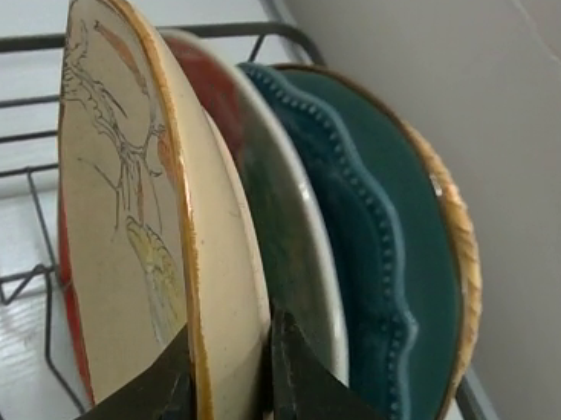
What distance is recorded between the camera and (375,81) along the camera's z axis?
49.8 cm

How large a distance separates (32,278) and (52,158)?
3.09 inches

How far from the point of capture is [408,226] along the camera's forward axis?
0.203 meters

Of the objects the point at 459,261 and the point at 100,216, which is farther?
the point at 100,216

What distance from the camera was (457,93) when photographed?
0.436 metres

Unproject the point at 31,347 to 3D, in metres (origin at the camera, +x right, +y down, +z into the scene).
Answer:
(-0.139, 0.077, 0.329)

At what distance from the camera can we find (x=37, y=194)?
36.3cm

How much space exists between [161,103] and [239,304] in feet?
0.153

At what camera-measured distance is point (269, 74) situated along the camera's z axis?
0.235 meters

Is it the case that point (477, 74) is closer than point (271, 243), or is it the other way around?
point (271, 243)

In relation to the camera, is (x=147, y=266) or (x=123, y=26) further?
(x=147, y=266)

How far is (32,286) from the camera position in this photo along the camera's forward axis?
34.3 cm

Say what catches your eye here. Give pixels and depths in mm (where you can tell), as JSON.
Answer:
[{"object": "red plate", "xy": [210, 93]}, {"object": "dark teal scalloped plate", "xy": [385, 246], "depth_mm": 199}, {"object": "pale plate", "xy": [294, 216], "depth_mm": 175}, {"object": "tan floral plate", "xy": [118, 185], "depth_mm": 220}]

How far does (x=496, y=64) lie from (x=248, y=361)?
348mm

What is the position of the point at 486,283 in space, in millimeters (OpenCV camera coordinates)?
(156, 56, 457)

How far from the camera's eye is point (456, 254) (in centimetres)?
21.5

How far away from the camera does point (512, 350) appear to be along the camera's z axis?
0.452 m

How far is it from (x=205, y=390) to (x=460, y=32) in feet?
1.240
